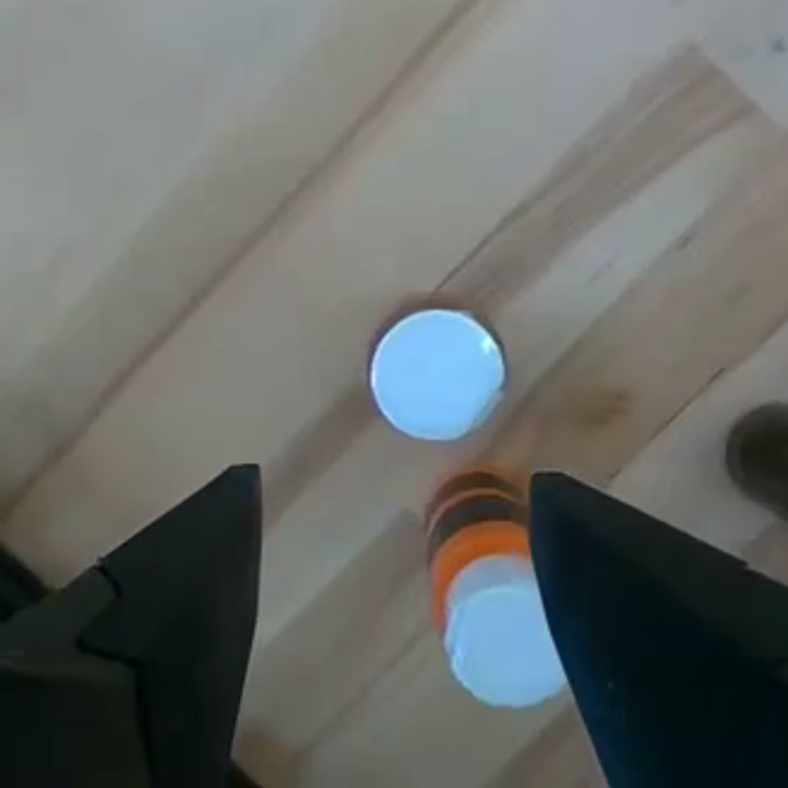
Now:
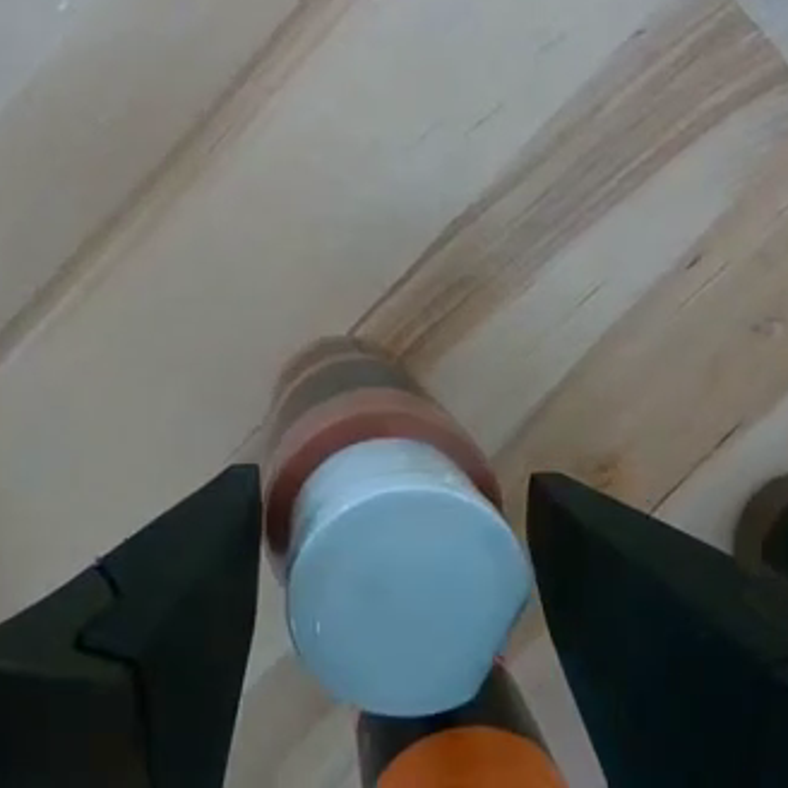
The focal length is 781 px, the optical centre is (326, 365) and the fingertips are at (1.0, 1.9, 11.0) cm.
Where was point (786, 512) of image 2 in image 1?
[769, 434]
